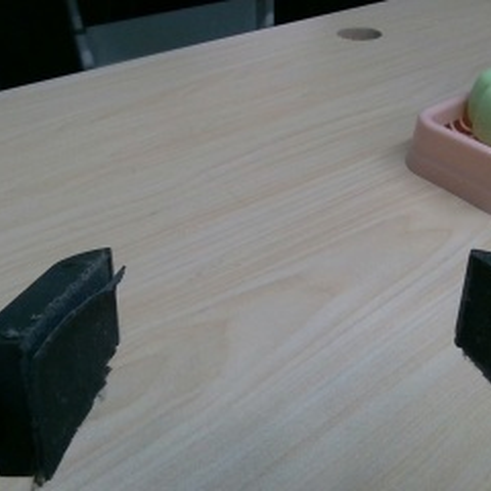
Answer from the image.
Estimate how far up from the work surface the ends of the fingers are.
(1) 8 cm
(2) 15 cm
1
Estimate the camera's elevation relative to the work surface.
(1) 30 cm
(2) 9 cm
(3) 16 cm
3
